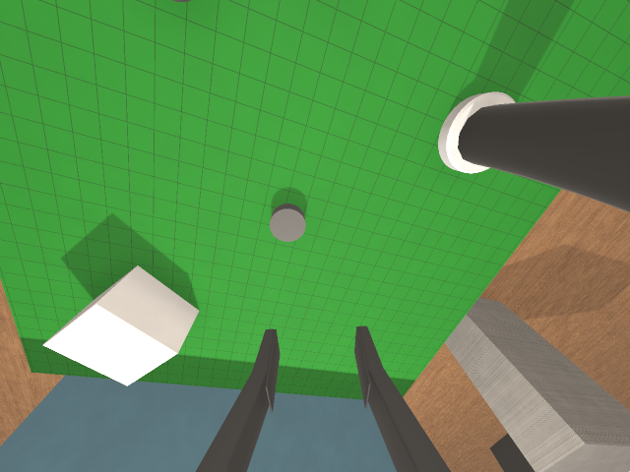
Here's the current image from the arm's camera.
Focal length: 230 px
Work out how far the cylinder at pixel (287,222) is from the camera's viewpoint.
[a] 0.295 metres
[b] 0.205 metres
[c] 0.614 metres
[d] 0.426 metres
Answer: a
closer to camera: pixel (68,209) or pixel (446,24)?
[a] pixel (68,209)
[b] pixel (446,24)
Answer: b
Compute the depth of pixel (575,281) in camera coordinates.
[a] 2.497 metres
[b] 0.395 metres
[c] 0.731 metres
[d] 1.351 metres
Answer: d
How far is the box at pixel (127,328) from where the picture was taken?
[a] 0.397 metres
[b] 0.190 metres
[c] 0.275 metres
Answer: c
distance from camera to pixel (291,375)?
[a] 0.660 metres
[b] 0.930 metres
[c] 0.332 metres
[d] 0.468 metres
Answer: d
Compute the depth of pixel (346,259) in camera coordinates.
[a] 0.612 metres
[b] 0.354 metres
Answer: b
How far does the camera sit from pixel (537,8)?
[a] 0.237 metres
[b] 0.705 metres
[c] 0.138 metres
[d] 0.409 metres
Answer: a
